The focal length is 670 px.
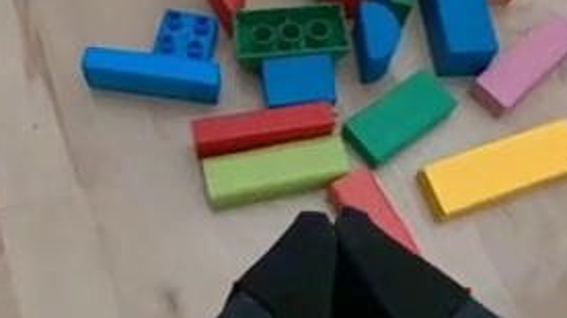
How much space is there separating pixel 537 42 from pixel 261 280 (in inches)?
14.08

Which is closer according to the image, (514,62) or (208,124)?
(208,124)

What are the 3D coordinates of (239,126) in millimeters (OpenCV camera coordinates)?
(-23, -18, 349)

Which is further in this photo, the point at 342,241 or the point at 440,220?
the point at 440,220

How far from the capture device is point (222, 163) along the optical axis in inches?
13.80

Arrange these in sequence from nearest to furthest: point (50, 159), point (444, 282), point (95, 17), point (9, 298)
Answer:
1. point (444, 282)
2. point (9, 298)
3. point (50, 159)
4. point (95, 17)

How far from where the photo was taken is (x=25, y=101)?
37.5 centimetres

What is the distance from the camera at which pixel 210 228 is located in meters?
0.35

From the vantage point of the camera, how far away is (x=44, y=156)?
1.192 feet

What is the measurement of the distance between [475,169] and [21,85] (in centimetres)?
26.0

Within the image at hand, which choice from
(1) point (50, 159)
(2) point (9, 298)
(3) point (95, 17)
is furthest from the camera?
(3) point (95, 17)

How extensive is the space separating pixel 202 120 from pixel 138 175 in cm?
4.8

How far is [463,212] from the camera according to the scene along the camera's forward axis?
0.36m

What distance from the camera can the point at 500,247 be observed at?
35.7 cm

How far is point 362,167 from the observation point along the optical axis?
1.201ft

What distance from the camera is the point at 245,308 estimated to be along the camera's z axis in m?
0.07

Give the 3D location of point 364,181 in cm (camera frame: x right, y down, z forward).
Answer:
(4.2, 1.1, 35.1)

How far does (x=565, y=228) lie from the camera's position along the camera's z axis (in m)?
0.36

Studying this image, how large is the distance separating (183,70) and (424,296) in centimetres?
30.1

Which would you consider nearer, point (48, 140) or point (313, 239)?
point (313, 239)

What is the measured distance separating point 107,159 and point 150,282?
0.07m

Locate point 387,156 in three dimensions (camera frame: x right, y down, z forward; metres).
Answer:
(0.056, -0.001, 0.362)

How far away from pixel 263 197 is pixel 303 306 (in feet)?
0.93
